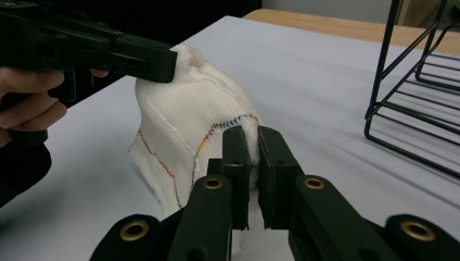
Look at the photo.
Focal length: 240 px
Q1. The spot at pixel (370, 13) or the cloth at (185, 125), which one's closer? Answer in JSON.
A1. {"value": "cloth at (185, 125)"}

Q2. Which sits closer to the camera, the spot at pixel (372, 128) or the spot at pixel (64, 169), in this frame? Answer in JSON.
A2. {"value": "spot at pixel (372, 128)"}

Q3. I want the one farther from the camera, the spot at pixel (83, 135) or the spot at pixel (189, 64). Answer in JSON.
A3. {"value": "spot at pixel (83, 135)"}

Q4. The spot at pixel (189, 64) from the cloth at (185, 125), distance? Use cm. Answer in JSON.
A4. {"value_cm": 5.2}

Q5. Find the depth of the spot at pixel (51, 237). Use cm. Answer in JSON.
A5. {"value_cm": 22.9}

